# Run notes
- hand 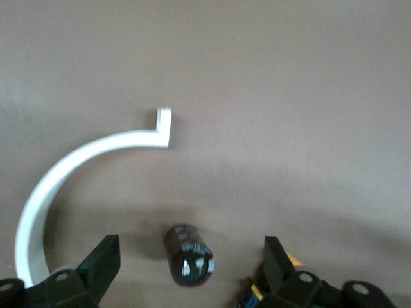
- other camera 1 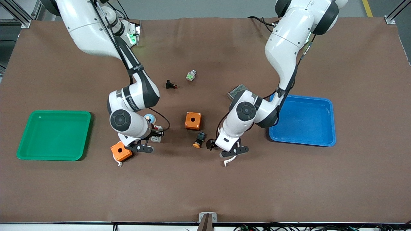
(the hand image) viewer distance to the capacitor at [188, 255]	15 centimeters
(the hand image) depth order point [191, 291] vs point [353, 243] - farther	point [353, 243]
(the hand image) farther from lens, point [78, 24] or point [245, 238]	point [245, 238]
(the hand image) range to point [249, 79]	21 centimeters
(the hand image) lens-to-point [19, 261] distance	15 centimeters
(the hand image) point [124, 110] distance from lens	18 centimeters
